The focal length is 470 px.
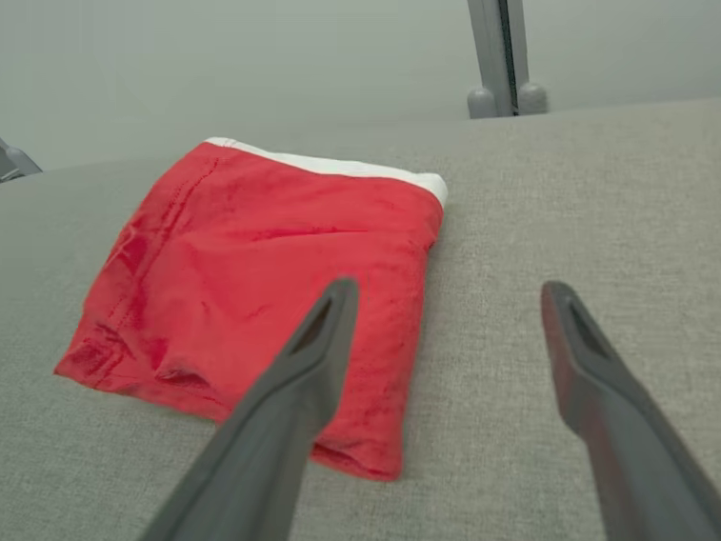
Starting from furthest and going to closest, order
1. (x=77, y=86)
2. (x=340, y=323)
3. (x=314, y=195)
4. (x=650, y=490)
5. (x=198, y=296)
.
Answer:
(x=77, y=86)
(x=314, y=195)
(x=198, y=296)
(x=340, y=323)
(x=650, y=490)

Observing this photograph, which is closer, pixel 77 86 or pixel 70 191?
pixel 70 191

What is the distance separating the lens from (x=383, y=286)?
20.9 centimetres

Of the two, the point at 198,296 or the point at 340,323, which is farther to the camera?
the point at 198,296

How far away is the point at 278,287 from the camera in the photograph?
0.724 ft

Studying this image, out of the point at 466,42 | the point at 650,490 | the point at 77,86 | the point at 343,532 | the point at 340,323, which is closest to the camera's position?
the point at 650,490

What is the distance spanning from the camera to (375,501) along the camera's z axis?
7.37 inches

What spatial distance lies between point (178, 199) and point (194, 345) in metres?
0.093

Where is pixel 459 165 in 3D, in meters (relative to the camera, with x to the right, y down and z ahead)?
(0.069, -0.075, 0.323)

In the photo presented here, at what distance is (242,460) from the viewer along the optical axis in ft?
0.227

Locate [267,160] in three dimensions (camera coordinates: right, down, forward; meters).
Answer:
(-0.052, -0.063, 0.282)

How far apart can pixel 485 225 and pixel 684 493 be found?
8.79 inches

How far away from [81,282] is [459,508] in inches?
12.30

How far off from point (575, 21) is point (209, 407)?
562mm

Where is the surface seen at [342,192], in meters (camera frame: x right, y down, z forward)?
(-0.009, -0.042, 0.257)

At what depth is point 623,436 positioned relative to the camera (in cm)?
6.3

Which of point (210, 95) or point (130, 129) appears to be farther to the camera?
point (130, 129)

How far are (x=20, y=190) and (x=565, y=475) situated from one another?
0.622 meters

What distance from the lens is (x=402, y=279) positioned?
213mm

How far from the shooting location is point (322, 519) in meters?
0.192

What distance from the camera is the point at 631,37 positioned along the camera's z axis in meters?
0.499

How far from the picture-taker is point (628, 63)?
0.523 metres

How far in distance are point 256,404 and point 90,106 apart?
0.989m
